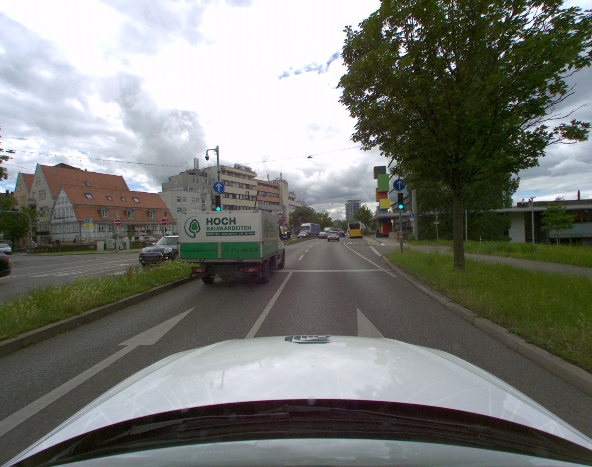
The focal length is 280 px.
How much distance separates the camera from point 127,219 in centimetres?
5519

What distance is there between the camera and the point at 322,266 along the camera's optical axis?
465 inches

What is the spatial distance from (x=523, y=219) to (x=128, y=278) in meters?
49.0

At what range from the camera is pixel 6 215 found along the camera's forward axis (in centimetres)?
5041

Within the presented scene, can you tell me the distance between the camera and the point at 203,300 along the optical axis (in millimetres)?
6385

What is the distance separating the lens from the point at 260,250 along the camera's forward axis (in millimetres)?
6884

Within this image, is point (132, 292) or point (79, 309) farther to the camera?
point (132, 292)

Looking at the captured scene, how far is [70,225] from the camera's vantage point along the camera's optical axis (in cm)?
5019

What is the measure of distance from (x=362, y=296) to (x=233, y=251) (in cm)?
316

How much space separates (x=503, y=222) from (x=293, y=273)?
26.3 metres

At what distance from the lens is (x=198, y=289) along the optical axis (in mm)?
7611

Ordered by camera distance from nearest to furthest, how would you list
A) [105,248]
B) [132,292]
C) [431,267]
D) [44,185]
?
[132,292], [431,267], [105,248], [44,185]

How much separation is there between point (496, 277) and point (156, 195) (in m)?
70.6

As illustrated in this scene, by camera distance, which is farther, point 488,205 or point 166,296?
point 488,205

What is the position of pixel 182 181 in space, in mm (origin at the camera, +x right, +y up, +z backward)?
(-31162, 14158, -77583)

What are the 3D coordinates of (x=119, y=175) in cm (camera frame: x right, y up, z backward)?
(-4517, 1462, -7267)

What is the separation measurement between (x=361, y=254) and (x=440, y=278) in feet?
34.9

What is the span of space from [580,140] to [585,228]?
1720 inches

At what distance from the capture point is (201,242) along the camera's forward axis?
6540mm

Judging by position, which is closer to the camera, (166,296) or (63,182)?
(166,296)

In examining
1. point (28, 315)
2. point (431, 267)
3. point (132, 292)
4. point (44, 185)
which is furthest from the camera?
point (44, 185)

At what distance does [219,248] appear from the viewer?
654 centimetres

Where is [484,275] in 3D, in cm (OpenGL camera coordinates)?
(473, -104, -686)
